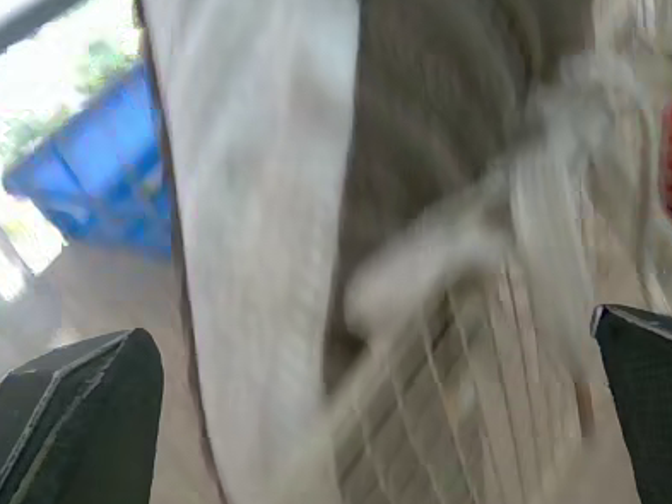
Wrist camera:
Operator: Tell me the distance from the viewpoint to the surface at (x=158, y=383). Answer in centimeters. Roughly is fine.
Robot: The camera is separated from the surface at (x=158, y=383) by 10 cm.
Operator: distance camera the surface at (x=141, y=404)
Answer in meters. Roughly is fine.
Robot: The camera sees the surface at (x=141, y=404) at a depth of 0.09 m.
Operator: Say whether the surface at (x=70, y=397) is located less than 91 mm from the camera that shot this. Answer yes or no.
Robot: yes
